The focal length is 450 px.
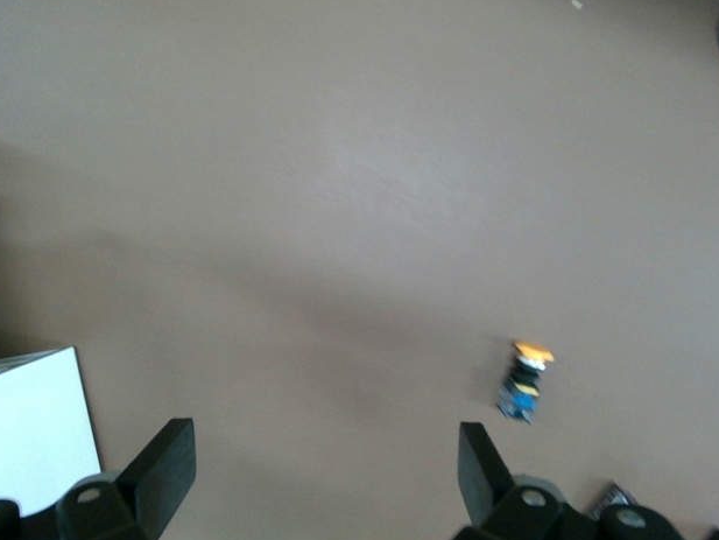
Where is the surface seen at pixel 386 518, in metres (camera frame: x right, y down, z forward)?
(0.032, 0.297, 0.537)

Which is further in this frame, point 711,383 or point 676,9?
point 711,383

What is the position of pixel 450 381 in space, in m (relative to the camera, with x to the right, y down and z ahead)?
(0.104, 0.128, 0.517)

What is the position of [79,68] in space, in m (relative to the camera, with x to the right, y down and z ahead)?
(-0.308, -0.222, 0.491)

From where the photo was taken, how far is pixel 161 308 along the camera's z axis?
0.518 meters

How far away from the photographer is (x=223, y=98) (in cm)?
49.0

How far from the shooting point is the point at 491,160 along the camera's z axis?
1.605 ft

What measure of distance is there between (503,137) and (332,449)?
0.404 metres

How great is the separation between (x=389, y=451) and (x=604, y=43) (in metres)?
0.508

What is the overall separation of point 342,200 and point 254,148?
0.111 m

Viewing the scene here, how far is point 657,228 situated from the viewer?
49.1 cm

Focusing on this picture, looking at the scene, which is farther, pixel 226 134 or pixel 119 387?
pixel 119 387

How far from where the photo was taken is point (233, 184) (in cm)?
50.0

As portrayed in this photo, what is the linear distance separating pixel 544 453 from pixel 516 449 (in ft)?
0.108

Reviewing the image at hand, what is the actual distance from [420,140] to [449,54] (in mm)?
95

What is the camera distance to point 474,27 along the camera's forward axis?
0.475 meters

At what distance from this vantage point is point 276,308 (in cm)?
51.4

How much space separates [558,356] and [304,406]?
297 millimetres

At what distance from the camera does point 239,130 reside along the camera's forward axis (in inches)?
19.44

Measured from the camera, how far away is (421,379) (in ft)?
1.697
